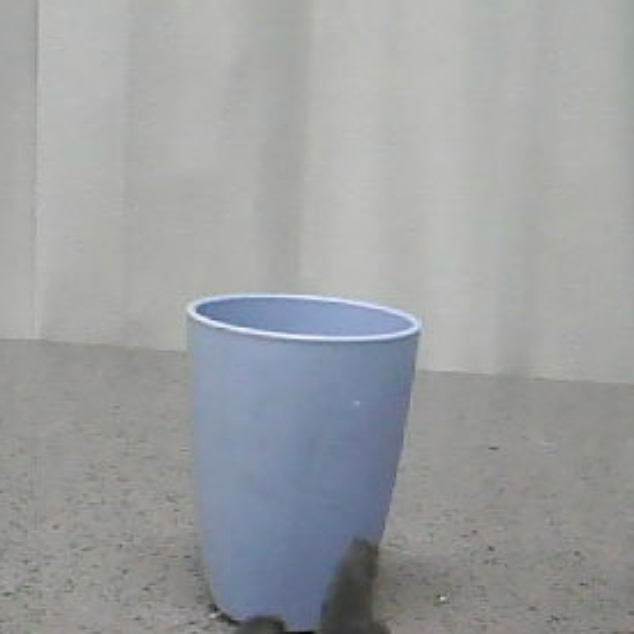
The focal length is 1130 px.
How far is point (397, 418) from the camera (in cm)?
36.7
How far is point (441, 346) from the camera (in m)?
0.796
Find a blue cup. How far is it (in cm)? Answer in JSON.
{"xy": [300, 379], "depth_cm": 34.4}
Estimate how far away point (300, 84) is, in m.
0.742
